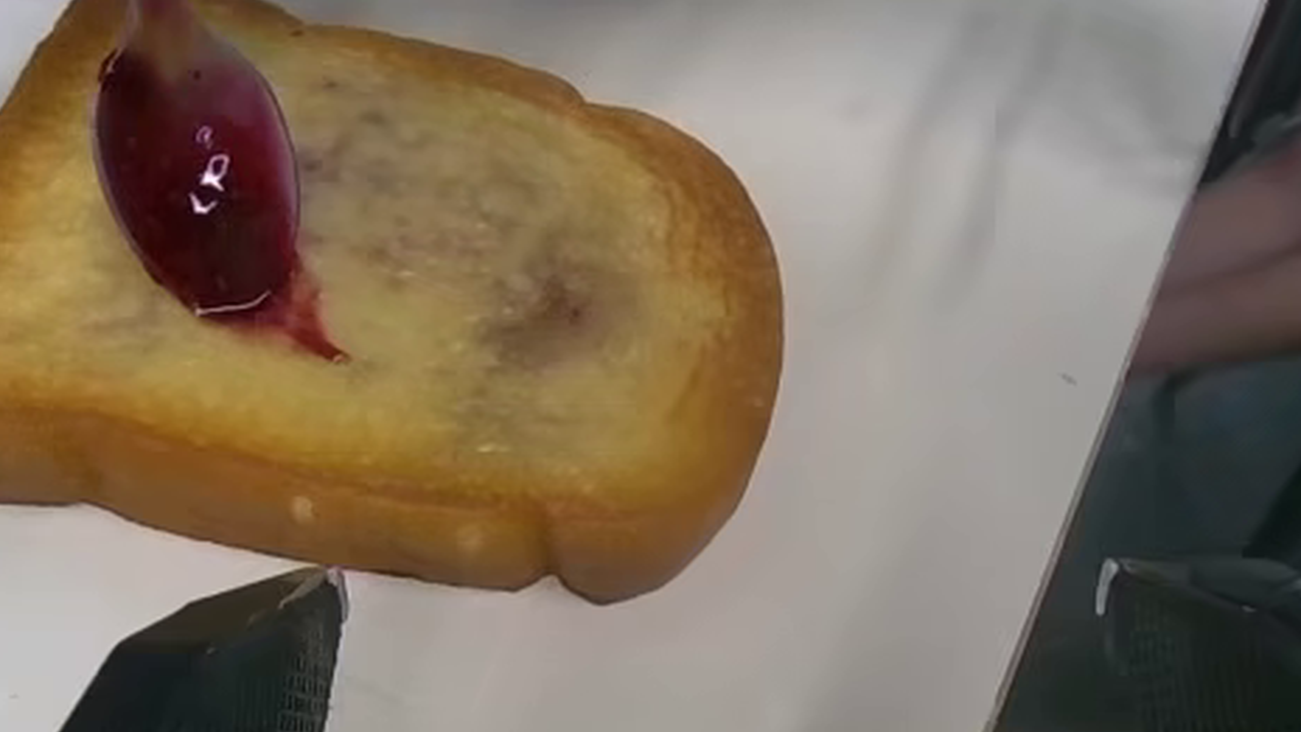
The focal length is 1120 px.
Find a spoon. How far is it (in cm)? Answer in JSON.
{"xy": [192, 130], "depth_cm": 15.5}
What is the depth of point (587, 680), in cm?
16.8
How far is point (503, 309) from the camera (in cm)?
18.1
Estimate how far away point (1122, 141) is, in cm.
28.7
